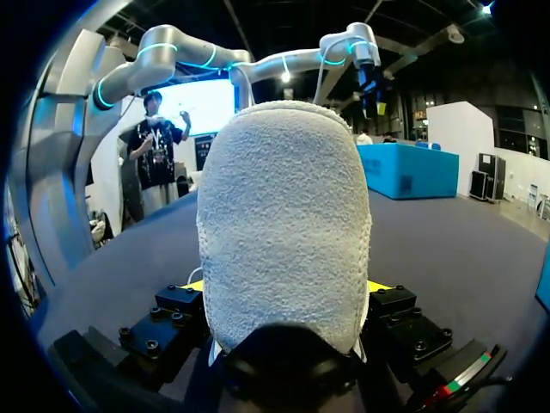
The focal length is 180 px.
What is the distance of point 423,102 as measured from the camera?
375.9cm

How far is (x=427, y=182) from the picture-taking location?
385mm

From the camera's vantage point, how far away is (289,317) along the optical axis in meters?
0.050

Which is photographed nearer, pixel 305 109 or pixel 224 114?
pixel 305 109

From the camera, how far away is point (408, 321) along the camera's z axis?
2.06 inches

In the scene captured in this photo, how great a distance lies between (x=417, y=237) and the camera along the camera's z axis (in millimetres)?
215

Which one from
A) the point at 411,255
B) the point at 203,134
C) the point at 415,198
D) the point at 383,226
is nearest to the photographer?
the point at 411,255

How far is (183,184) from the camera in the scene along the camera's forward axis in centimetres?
337.4

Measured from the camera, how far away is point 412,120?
14.642ft

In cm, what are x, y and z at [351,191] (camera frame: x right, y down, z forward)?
(2.2, -0.7, 6.0)

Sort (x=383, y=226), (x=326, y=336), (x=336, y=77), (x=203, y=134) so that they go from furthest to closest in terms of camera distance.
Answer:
(x=336, y=77)
(x=203, y=134)
(x=383, y=226)
(x=326, y=336)

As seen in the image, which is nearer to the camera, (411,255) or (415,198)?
(411,255)

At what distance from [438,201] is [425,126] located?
6.006 meters

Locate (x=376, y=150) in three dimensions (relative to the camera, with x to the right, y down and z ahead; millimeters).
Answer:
(258, -177, 454)

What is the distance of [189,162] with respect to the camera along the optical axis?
4063mm

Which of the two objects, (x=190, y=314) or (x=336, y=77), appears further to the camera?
(x=336, y=77)

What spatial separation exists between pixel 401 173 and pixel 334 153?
423 millimetres

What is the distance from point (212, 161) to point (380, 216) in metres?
0.317

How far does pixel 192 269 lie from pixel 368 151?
1.810ft

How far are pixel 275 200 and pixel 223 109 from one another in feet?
6.670

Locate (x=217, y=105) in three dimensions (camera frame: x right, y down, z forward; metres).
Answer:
(-0.742, -1.138, 1.599)

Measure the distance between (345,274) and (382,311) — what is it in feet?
0.119

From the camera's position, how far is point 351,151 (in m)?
0.062
